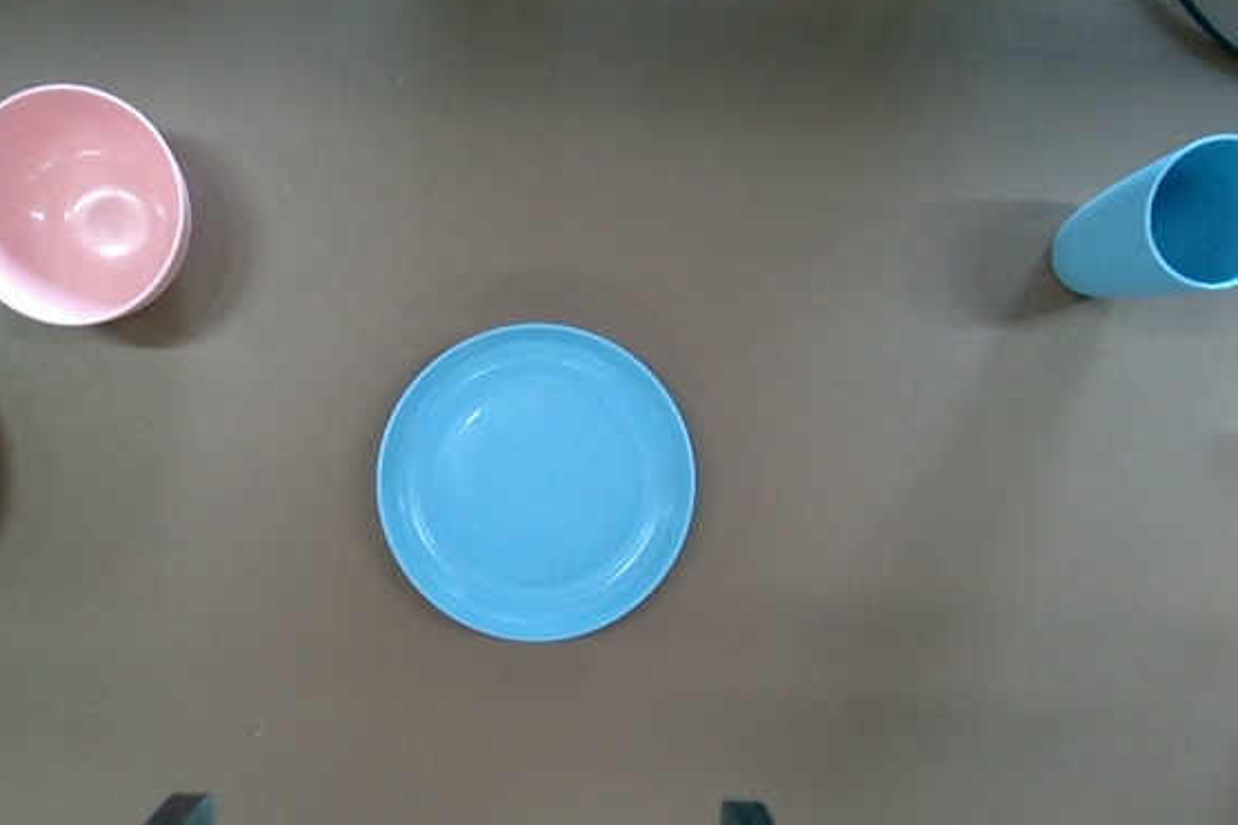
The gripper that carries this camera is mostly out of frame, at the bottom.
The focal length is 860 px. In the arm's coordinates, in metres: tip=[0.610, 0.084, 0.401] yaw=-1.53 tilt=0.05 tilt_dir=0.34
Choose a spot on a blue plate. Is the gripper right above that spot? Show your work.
Blue plate: at (534, 459)
Going straight down, the gripper lands at: (519, 558)
Offset right in the image ≈ 0.011 m
Offset up in the image ≈ 0.065 m
Image right, in the arm's axes = (cos(yaw), sin(yaw)) = (cos(-1.53), sin(-1.53)) = (0.041, -0.999)
Image up, in the arm's axes = (-sin(yaw), cos(yaw)) = (0.999, 0.041)
Move = offset right × image right + offset up × image up = 0.011 × (0.041, -0.999) + 0.065 × (0.999, 0.041) = (0.065, -0.008) m
New position = tip + move = (0.610, 0.084) + (0.065, -0.008) = (0.675, 0.076) m
Length of the move = √(0.065² + (-0.008)²) = 0.065 m
Lined up (within 0.02 m)? 0.065 ≥ 0.02, so no
